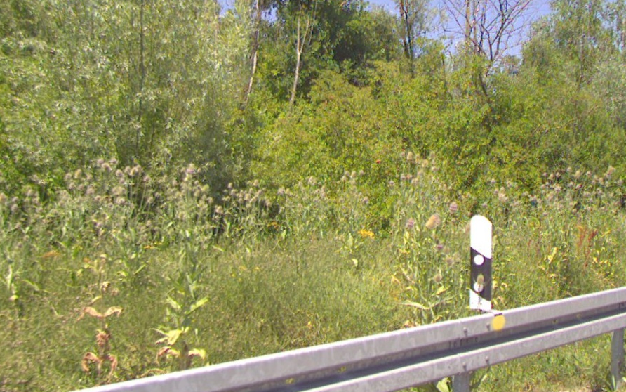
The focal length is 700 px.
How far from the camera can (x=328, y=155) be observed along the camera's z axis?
1546cm

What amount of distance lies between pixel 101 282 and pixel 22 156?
562 centimetres

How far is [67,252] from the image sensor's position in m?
7.59

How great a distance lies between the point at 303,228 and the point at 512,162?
1234 centimetres

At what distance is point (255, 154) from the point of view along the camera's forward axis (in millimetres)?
12918

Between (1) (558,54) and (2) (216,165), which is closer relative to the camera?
(2) (216,165)

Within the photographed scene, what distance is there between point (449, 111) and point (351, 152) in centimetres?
426

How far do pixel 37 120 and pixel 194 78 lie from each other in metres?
2.85

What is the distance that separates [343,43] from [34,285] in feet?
58.7

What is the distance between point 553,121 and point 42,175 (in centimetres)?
1809

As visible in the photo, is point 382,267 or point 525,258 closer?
point 382,267

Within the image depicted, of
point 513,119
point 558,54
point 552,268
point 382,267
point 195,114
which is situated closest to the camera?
point 382,267

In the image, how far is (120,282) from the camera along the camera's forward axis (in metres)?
5.80

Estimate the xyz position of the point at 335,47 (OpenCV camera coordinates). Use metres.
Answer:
(0.77, -4.80, 23.31)

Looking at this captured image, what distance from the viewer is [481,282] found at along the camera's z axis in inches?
283

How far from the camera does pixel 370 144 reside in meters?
16.7

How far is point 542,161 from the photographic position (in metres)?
21.1

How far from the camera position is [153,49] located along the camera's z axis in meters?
10.3

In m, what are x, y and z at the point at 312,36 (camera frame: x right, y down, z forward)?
(-0.02, -4.92, 22.18)

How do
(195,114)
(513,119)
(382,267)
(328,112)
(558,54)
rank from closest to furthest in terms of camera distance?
(382,267)
(195,114)
(328,112)
(513,119)
(558,54)

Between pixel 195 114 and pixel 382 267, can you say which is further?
pixel 195 114

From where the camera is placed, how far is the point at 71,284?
6174 mm

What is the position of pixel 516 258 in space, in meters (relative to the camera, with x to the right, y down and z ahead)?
(2.38, 0.70, 8.17)
